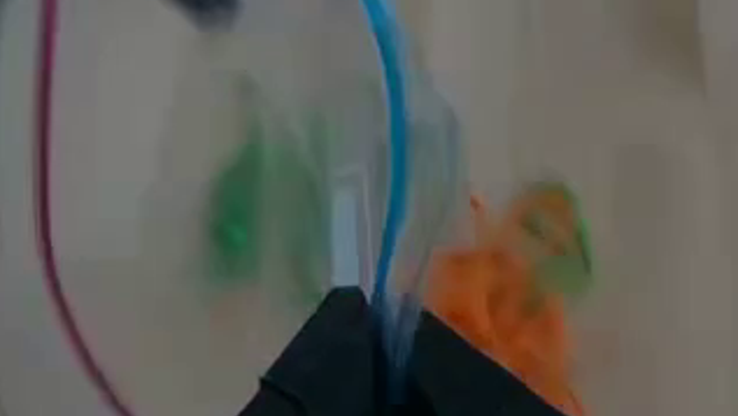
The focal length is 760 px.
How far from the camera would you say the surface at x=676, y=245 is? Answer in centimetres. 33.4
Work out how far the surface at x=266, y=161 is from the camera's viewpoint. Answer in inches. 14.2
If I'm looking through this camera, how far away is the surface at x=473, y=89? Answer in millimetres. 373
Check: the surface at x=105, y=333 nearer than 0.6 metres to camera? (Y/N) Y
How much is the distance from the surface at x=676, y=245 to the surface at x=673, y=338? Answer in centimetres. 4.1
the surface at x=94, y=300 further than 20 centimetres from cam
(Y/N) Y
